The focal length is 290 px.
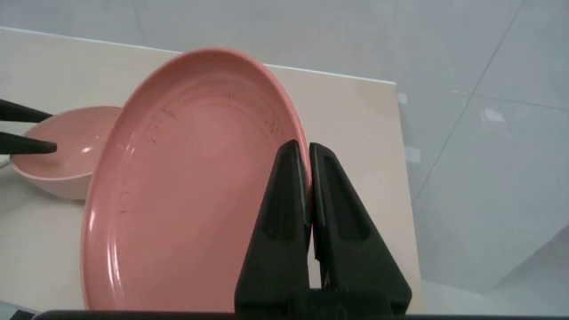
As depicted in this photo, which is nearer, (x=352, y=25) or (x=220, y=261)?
(x=220, y=261)

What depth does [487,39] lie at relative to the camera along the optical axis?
55.2 centimetres

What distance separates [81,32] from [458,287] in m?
1.503

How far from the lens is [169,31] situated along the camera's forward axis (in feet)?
2.227

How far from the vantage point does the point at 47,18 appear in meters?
0.726

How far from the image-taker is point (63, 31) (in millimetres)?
742

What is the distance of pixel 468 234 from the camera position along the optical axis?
0.917 m

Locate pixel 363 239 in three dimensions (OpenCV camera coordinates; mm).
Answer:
(22, 23, 81)

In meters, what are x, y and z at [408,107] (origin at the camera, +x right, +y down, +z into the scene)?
(0.291, -0.117, 0.676)

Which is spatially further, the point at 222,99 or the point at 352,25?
the point at 352,25

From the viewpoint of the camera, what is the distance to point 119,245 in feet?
0.607

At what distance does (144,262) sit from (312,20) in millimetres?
563

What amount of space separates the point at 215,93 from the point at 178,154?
0.046 m

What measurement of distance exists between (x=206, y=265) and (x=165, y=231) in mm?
39

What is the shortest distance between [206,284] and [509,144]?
2.599 ft

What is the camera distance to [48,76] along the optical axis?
2.108 ft

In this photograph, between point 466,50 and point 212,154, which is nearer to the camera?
point 212,154

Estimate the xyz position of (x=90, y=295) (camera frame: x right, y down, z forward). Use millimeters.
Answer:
(-115, 82, 170)

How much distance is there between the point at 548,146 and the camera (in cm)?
66.7

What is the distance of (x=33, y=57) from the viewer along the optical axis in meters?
0.698

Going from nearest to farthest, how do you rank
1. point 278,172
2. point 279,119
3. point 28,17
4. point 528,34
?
point 278,172, point 279,119, point 528,34, point 28,17

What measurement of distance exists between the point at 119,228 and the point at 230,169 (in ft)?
0.307

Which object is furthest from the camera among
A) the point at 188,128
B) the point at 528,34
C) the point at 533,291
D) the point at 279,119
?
the point at 533,291
